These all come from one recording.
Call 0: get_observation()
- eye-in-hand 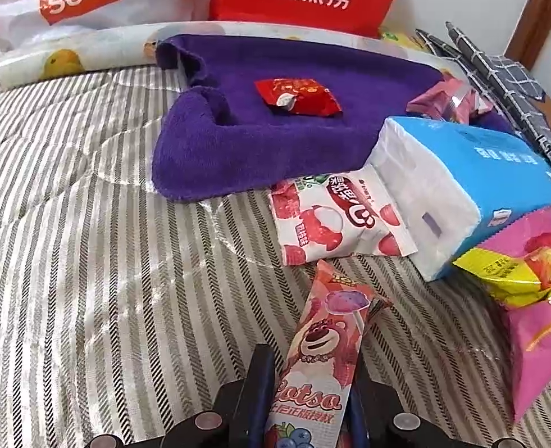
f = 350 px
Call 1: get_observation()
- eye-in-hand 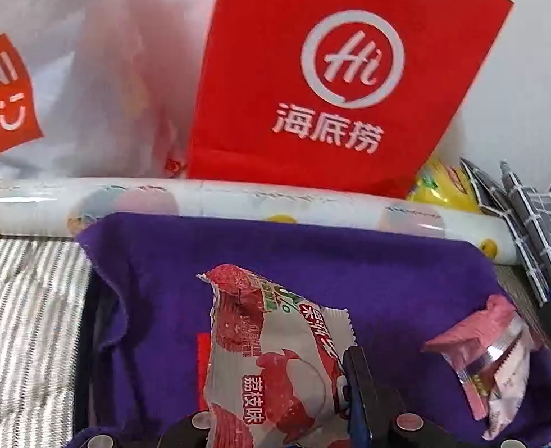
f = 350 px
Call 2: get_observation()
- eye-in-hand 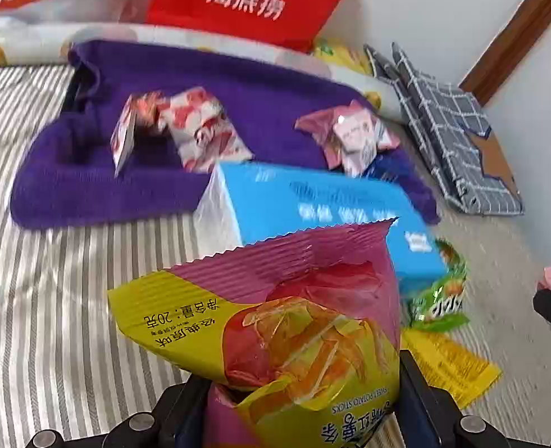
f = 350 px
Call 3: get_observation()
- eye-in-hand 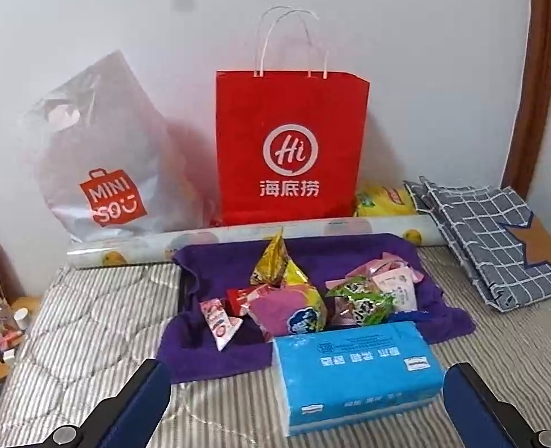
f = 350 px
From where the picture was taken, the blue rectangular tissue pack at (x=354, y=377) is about 28.0 centimeters away.
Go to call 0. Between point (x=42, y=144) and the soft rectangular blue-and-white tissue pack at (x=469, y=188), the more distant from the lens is point (x=42, y=144).
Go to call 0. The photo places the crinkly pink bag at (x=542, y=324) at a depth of 11.5 centimeters.
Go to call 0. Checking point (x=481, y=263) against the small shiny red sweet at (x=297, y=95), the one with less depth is point (x=481, y=263).
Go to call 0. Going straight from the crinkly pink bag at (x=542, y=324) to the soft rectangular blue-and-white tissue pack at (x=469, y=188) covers 7.4 centimeters.
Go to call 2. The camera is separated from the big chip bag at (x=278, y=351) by 8.4 centimeters.
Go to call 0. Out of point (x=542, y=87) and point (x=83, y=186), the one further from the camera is point (x=542, y=87).
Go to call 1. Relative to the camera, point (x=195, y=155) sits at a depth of 29.1 centimeters.
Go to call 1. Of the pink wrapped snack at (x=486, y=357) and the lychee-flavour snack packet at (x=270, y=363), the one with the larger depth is the pink wrapped snack.
